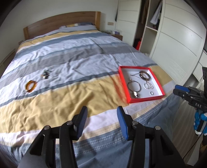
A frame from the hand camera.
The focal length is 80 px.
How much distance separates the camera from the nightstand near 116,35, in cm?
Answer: about 158.6 centimeters
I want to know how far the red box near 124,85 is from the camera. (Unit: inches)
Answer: about 13.2 inches
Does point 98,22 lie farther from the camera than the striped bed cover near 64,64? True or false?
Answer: true
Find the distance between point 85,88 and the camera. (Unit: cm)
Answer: about 33.3 centimeters
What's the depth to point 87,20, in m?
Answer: about 1.318 meters
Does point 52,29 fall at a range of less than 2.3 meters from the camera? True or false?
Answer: true
